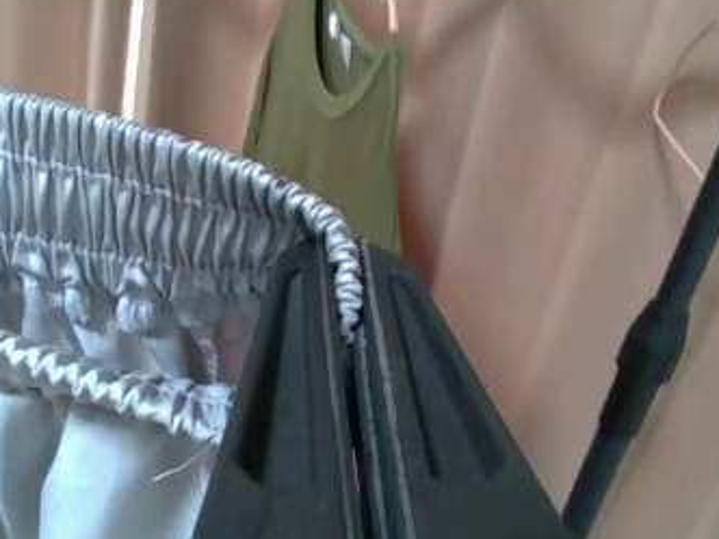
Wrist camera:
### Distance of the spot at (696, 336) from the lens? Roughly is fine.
629 millimeters

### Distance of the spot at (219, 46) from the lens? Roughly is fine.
752 millimeters

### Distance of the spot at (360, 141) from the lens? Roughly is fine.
334 millimeters

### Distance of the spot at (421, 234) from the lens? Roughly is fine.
680 millimeters

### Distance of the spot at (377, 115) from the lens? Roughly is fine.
313 millimeters

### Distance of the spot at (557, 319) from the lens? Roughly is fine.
673 millimeters

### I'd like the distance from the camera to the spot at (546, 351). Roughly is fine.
686 millimeters

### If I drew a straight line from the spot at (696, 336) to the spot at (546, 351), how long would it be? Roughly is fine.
127 millimeters

